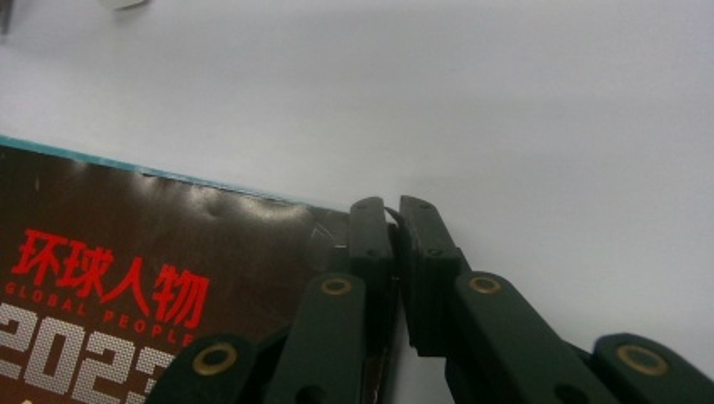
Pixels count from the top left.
The difference in camera distance, the point at <41, 58> minus the point at <317, 362>, is 10.7 cm.
Of the point at <458, 239> and the point at <115, 44>, the one with the larger depth is the point at <115, 44>.
The point at <202, 71> sits 14.2 cm from the camera.
The estimated distance from the point at <41, 58> to the point at <317, 362> is 19.0 cm.
